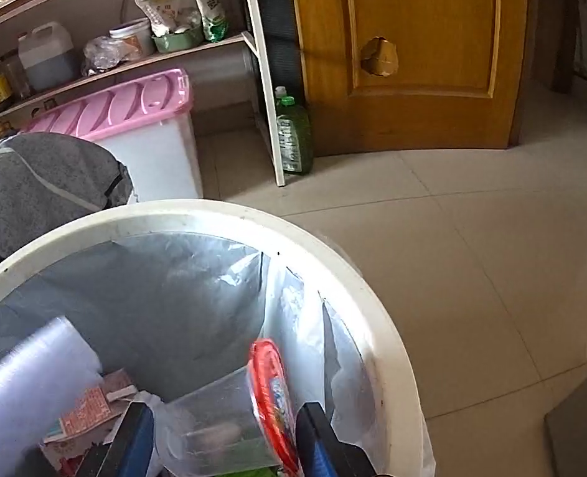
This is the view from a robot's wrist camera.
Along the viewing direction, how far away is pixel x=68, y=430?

About 16.9 cm from the camera.

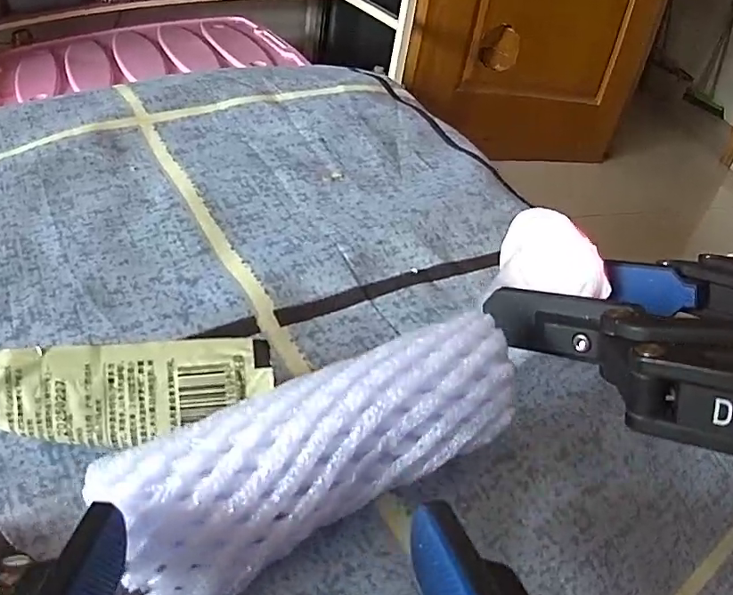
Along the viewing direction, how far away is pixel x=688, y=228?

About 150.8 cm from the camera.

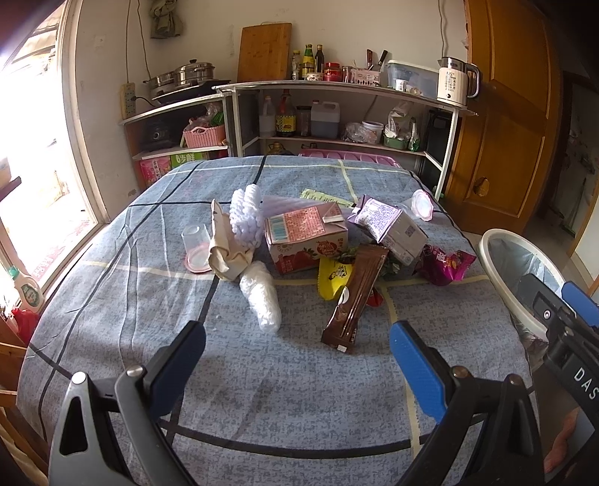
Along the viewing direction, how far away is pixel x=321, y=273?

About 19.8 cm from the camera.

